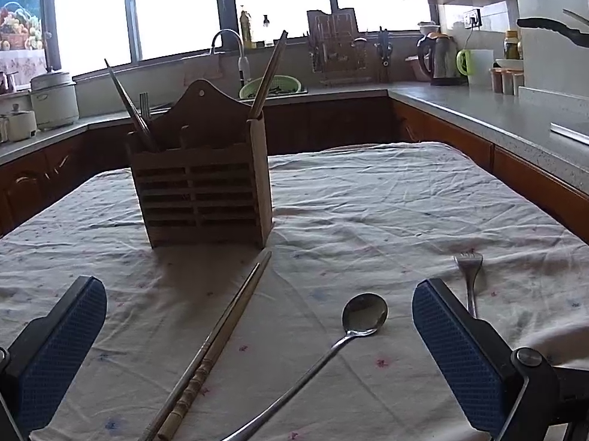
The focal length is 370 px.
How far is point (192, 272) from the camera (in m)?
0.360
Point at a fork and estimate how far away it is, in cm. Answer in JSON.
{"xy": [470, 262], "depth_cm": 28.1}
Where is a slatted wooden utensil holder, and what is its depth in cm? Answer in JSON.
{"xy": [204, 189], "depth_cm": 39.3}
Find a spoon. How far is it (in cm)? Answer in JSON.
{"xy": [364, 316], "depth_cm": 24.7}
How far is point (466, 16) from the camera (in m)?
1.594
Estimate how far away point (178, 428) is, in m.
0.176
